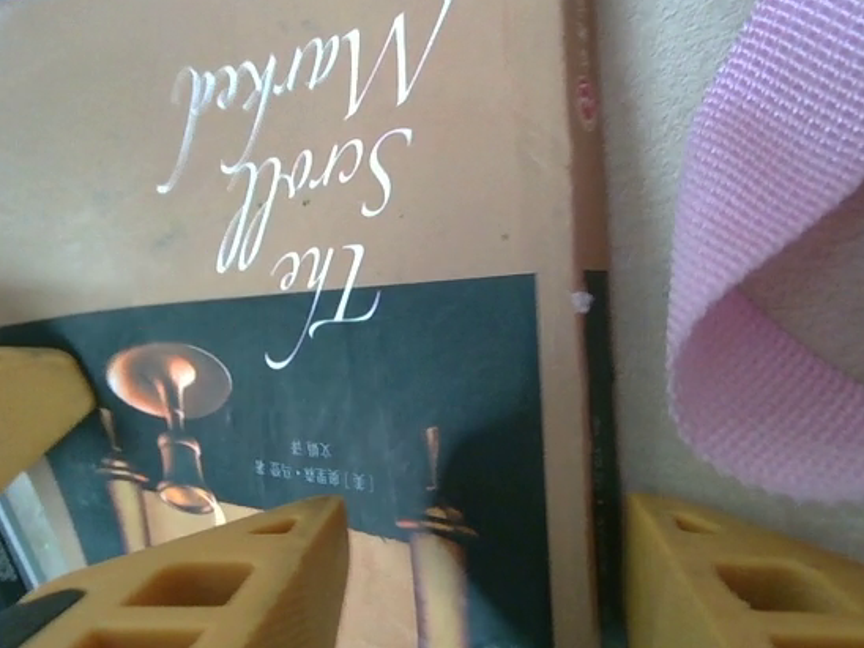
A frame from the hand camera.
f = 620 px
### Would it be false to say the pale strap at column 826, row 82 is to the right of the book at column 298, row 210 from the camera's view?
no

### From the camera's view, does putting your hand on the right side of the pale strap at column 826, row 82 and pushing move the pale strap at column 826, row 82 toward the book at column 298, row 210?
yes

